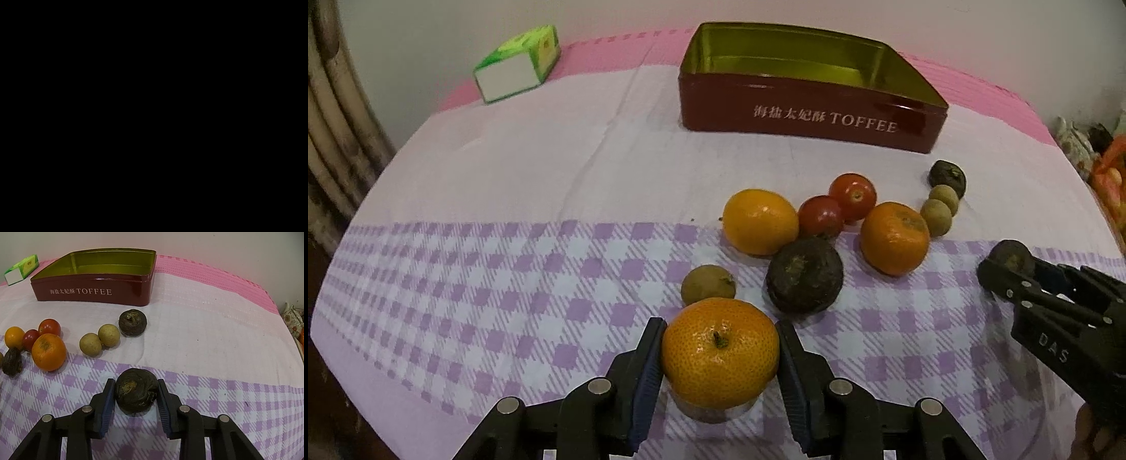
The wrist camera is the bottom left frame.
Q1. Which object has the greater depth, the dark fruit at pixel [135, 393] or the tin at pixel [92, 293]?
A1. the tin

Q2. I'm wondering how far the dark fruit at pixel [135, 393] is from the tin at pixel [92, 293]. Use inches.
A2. 6 inches

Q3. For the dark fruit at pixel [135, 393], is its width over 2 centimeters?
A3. yes

